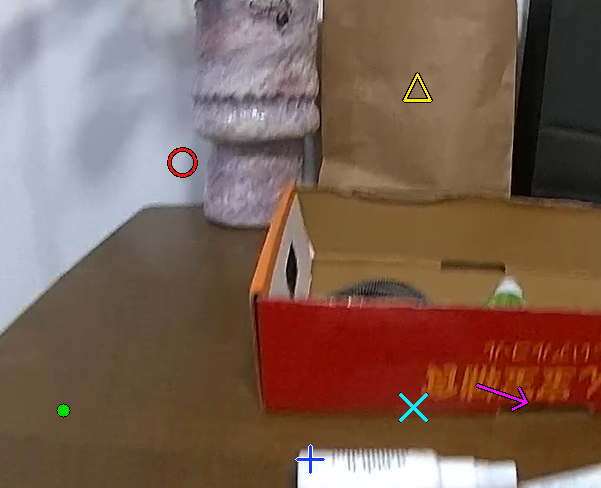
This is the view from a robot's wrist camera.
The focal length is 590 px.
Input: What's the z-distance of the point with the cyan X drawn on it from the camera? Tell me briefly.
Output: Depth: 30.6 centimeters.
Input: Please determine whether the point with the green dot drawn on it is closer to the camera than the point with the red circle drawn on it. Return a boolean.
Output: true
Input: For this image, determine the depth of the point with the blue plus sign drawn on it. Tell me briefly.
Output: 23.7 centimeters, roughly.
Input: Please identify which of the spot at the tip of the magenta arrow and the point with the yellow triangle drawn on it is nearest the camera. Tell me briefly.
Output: It looks like the spot at the tip of the magenta arrow is nearer.
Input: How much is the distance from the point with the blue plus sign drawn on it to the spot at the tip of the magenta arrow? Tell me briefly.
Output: Approximately 13.8 centimeters.
